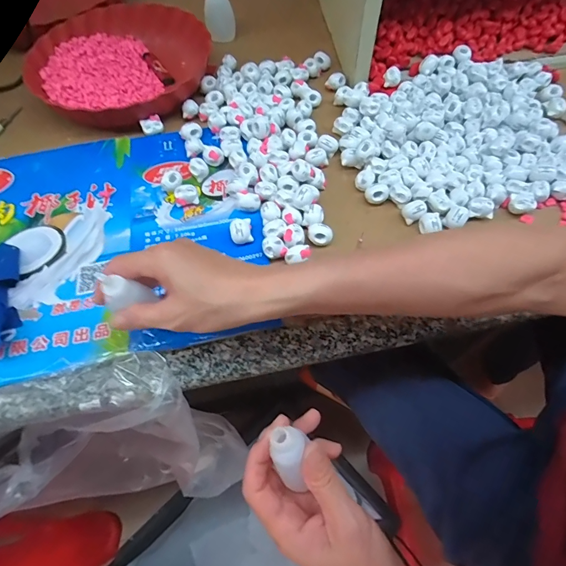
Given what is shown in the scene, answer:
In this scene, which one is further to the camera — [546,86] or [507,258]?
[546,86]

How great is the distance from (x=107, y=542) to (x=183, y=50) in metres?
1.011

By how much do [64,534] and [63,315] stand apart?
0.693 metres

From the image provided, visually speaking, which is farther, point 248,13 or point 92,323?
point 248,13

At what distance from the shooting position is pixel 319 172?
0.407 metres

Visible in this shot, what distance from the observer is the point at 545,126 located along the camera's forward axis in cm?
40.6

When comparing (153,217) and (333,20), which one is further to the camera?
(333,20)

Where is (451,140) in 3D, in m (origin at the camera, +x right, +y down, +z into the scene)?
(0.202, -0.171, 0.430)

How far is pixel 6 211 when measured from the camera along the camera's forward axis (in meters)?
0.414

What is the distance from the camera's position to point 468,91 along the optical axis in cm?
44.7

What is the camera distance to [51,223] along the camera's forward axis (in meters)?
0.405

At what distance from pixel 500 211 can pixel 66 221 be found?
1.589 ft

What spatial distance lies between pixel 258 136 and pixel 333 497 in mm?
381

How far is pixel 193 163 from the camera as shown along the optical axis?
0.417 m

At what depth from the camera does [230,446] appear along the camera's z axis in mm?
546

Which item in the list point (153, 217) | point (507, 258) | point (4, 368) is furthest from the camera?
point (153, 217)

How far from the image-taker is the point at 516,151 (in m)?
0.412

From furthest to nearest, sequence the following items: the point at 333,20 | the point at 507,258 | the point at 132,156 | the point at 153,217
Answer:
1. the point at 333,20
2. the point at 132,156
3. the point at 153,217
4. the point at 507,258

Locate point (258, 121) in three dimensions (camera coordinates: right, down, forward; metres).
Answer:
(-0.030, -0.194, 0.432)

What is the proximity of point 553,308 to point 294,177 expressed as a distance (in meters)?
0.269

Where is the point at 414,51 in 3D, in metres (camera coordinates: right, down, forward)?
(0.182, -0.321, 0.496)

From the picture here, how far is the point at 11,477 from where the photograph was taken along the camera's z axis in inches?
16.29

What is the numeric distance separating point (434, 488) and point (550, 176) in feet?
1.216
